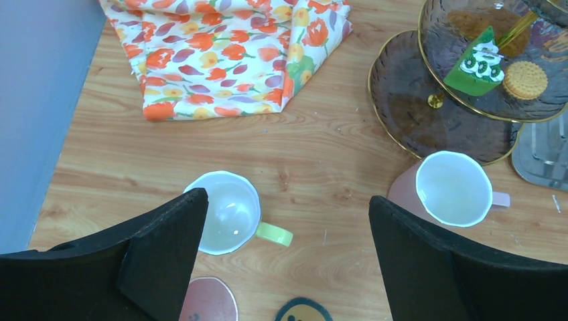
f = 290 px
How far laterally do the gripper fingers have to travel to be aligned with the green mug at <228, 212>? A rough figure will do. Say it as you would aloud.
Left eight centimetres

Along the gripper's forward direction, how far do the fingertips have left to the green mug at <228, 212>? A rough figure will do. Say it as you would aloud.
Twelve centimetres

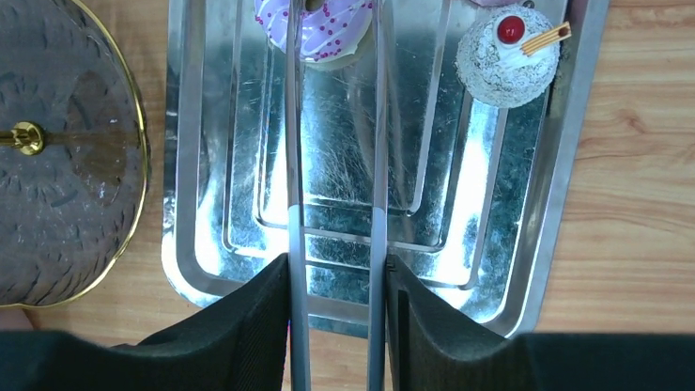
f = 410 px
How far laterally do the gripper fingers have to travel to be aligned with the steel tray at <526, 223>? A rough figure will do. Say it as you would aloud.
Right eleven centimetres

Along the gripper's forward direction, how far do the fingertips have left to the purple doughnut at <333, 21>? A rough figure will do. Say it as you would aloud.
Fifteen centimetres

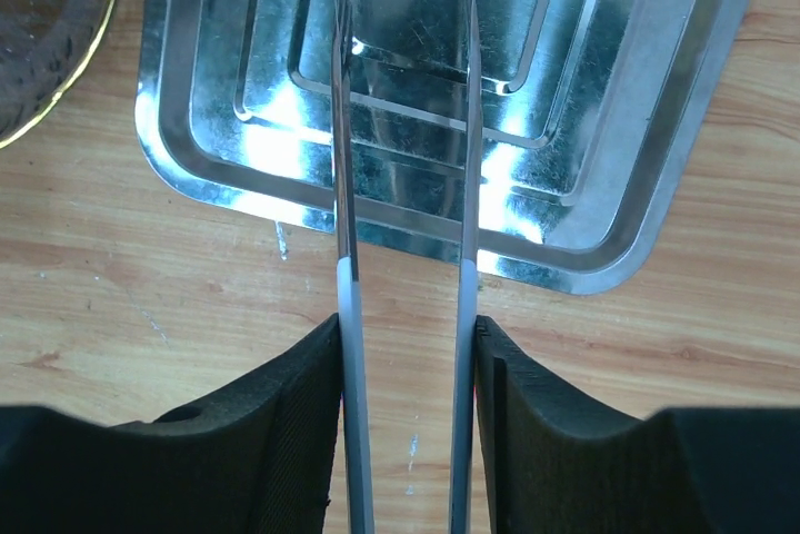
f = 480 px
How far laterally do the gripper fingers have to travel to be aligned with the steel tray at <631, 167>? A rough figure will do. Say it as you would aloud.
Right eleven centimetres

Along the gripper's forward direction, how far do the fingertips have left to the steel tray at <631, 167>? A rough figure will do. Say it as you would aloud.
Eleven centimetres

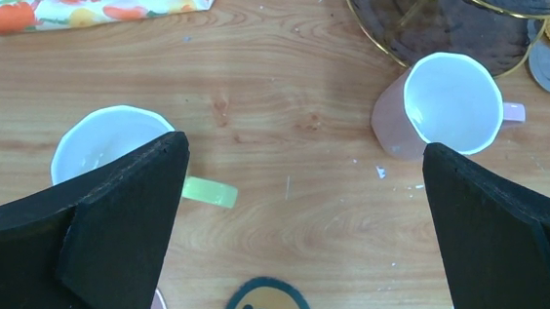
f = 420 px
How far laterally do the gripper fingers have to travel to be aligned with the pink mug at <451, 102>? A rough figure will do. Say it as you would aloud.
Right thirteen centimetres

Along the gripper's forward direction, how far do the fingertips have left to the yellow-green mug at <105, 140>? A rough figure will do. Say it as you would aloud.
Nine centimetres

